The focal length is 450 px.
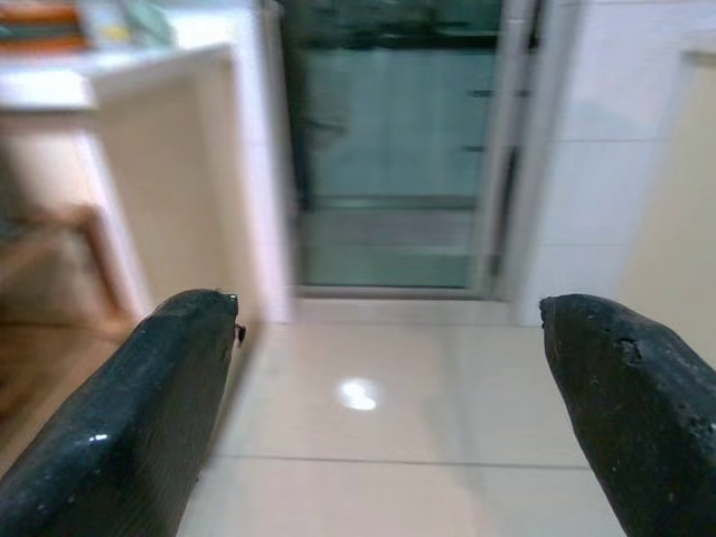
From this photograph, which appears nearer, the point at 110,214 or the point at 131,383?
the point at 131,383

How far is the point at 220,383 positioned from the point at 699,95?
1132 mm

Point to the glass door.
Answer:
(393,147)

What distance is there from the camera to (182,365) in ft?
0.23

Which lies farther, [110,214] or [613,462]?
[110,214]

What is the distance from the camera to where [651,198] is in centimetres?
105.4

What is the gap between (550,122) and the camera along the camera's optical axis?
104.3 centimetres

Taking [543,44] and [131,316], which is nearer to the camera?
[131,316]

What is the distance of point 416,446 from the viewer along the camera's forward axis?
94.9 centimetres

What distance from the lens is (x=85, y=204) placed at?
1.947 feet

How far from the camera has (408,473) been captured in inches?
35.48

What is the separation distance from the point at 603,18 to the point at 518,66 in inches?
7.80

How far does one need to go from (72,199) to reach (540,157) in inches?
38.27

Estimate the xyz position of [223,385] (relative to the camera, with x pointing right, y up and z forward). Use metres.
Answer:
(-0.029, -0.026, 0.098)

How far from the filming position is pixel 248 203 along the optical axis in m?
1.11

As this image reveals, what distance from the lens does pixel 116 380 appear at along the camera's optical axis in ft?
0.21

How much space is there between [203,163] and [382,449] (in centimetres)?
67.7

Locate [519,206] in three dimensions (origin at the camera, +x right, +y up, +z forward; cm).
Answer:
(42.8, 15.0, 119.9)
